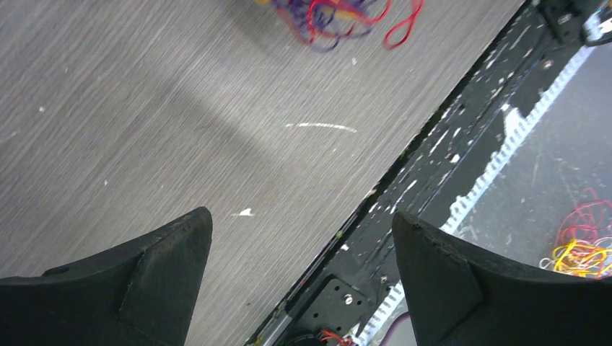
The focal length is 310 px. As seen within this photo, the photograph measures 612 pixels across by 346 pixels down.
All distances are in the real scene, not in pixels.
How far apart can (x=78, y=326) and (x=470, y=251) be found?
0.098m

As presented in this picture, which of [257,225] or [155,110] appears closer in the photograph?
[155,110]

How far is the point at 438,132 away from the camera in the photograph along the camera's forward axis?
1.233ft

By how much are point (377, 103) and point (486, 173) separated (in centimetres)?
19.2

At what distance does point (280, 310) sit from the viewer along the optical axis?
0.358m

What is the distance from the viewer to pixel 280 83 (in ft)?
0.992

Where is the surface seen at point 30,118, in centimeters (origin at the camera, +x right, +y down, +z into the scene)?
(-21.8, -4.5, 24.5)

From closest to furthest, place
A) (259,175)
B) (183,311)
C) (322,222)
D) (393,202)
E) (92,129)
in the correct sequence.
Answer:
(183,311) → (92,129) → (259,175) → (322,222) → (393,202)

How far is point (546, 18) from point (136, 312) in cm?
51.7

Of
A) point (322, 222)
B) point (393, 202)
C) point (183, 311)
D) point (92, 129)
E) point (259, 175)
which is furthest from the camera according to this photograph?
point (393, 202)

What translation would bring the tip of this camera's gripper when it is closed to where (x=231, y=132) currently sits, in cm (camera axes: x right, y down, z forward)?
(-6.8, -5.8, 14.8)

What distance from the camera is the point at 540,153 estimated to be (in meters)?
0.437

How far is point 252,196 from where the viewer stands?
1.043 ft

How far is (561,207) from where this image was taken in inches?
18.69

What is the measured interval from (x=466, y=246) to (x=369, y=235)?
0.941ft

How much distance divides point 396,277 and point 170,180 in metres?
0.292

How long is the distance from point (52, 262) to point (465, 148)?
0.457m

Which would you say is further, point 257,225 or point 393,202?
point 393,202

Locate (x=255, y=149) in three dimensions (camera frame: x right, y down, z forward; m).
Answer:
(-0.050, -0.025, 0.308)

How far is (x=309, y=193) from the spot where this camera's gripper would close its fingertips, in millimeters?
188

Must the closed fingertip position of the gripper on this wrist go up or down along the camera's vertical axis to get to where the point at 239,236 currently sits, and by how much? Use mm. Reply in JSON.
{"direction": "down", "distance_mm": 46}

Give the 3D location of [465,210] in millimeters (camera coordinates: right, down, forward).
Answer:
(213, 48, 413)

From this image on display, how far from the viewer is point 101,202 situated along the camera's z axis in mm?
274

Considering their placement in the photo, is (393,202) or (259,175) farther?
(393,202)

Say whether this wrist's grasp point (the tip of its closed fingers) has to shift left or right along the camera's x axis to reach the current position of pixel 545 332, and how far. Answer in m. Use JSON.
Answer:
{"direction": "right", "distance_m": 0.047}

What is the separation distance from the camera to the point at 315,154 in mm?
330

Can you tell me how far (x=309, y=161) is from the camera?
1.082 ft
